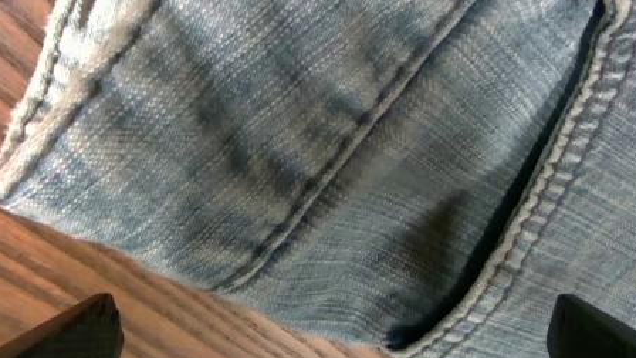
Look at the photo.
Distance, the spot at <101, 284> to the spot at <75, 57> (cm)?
6.5 cm

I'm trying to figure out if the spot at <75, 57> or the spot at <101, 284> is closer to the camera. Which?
The spot at <75, 57>

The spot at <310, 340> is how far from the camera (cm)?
15.0 cm

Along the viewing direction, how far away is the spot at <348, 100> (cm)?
9.1 cm

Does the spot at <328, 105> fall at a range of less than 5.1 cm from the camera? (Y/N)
N

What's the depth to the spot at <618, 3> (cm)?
8.9 cm

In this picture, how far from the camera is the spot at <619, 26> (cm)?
9.2 cm

